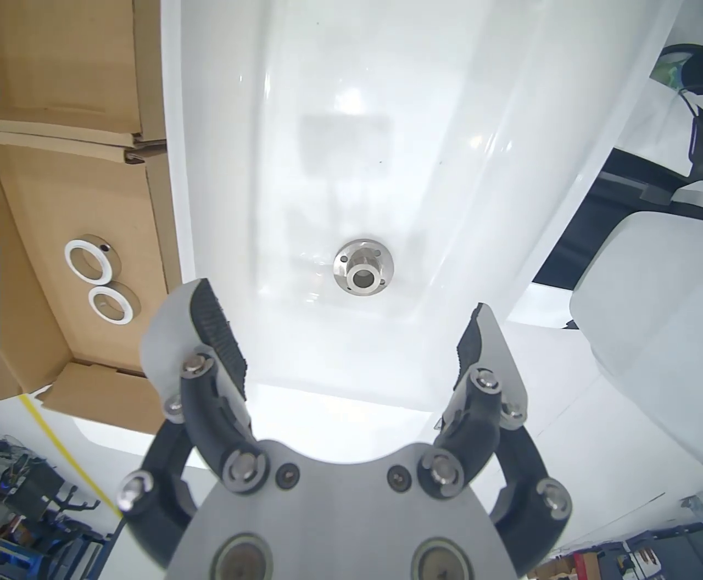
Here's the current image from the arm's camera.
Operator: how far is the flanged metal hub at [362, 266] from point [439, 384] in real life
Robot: 0.206 meters
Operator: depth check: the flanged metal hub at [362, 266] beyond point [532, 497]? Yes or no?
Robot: yes
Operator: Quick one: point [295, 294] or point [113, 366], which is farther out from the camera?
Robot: point [113, 366]
